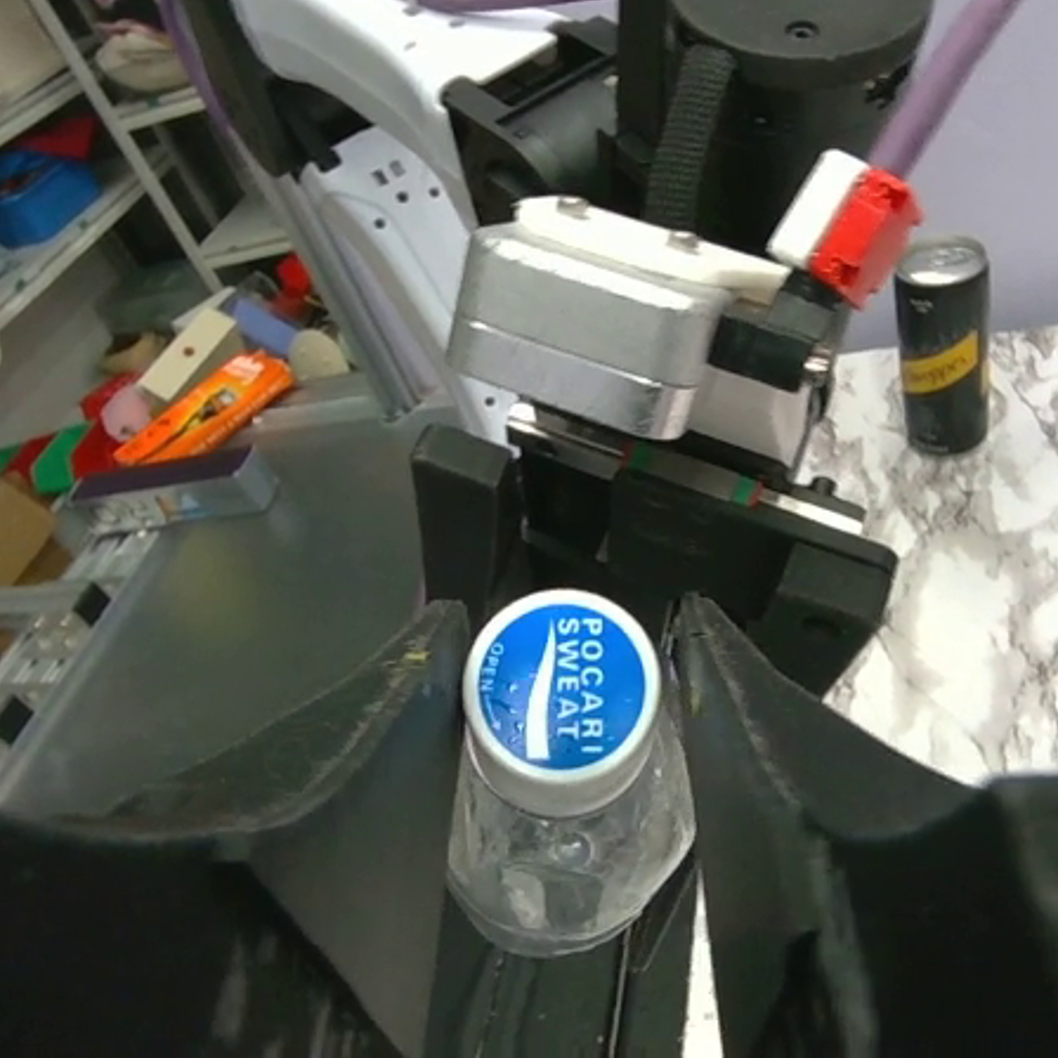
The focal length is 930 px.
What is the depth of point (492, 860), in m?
0.15
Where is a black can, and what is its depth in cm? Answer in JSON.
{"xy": [943, 272], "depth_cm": 55.2}
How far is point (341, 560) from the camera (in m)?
0.75
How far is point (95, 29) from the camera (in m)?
2.08
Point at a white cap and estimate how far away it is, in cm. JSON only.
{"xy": [565, 674], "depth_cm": 13.6}
